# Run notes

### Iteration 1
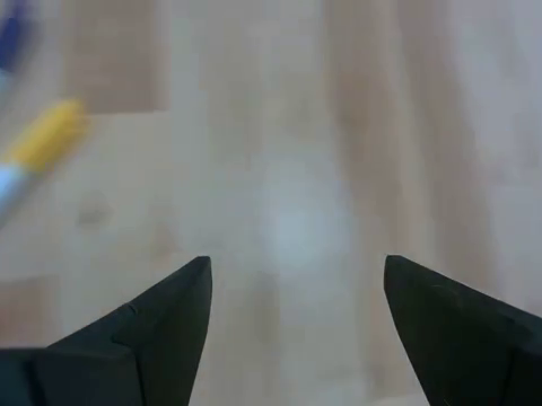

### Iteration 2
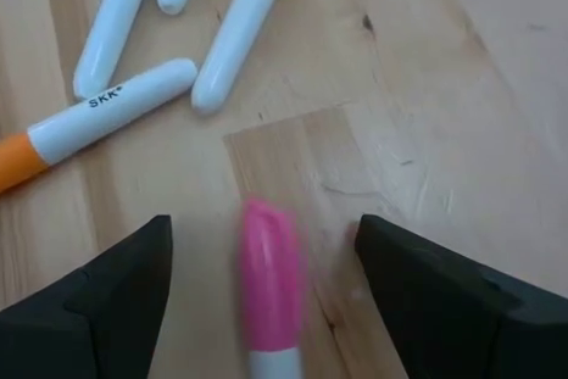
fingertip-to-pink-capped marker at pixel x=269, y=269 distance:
13 millimeters
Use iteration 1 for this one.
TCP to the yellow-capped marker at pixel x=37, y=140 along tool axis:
57 millimeters
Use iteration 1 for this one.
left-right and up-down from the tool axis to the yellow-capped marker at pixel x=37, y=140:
106 millimeters to the left, 27 millimeters up
